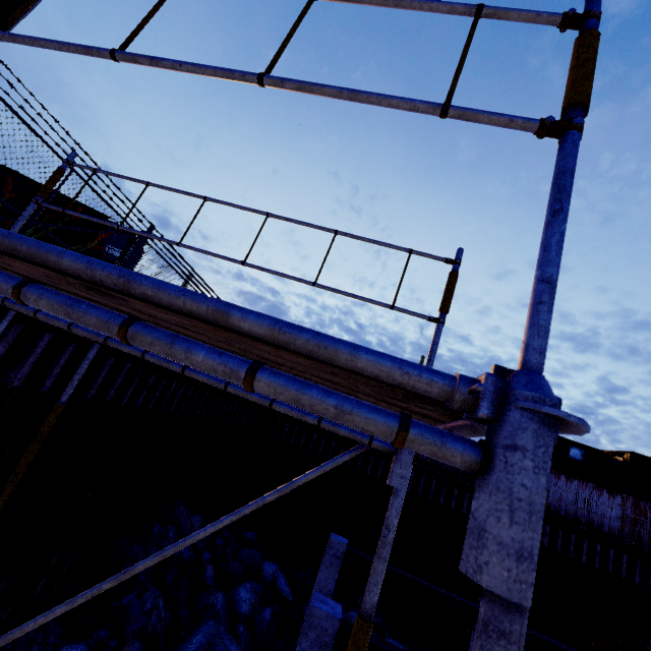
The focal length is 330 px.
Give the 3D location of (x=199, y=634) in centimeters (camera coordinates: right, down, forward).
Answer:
(-336, 826, 871)

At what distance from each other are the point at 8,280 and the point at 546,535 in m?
19.3

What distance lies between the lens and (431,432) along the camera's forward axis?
0.66m

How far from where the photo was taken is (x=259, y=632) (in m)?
10.6

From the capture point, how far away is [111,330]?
0.81 m

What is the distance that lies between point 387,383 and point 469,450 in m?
0.39

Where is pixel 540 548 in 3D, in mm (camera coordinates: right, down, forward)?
(9305, 9657, 14078)

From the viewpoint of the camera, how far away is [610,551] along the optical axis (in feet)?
45.2

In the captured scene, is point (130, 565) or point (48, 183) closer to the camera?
point (48, 183)

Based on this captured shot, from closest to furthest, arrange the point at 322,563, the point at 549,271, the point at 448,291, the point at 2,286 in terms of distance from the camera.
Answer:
the point at 549,271, the point at 2,286, the point at 448,291, the point at 322,563

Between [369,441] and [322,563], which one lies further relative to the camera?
[322,563]

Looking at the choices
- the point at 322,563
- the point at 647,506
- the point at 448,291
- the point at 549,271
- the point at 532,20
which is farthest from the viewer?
the point at 647,506

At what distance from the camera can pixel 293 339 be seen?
758 mm

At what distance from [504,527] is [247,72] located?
4.73ft

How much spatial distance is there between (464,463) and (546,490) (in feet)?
0.46

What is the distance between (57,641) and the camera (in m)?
6.70

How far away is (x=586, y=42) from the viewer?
100 cm

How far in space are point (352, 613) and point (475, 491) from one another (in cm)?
1476

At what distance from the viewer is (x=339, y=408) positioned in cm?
69

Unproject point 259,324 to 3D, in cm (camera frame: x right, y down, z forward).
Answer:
(-16, 0, 78)

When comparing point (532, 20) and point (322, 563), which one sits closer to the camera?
point (532, 20)

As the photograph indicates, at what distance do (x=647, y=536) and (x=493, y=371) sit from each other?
23.8m

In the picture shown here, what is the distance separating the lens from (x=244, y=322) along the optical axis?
78 cm
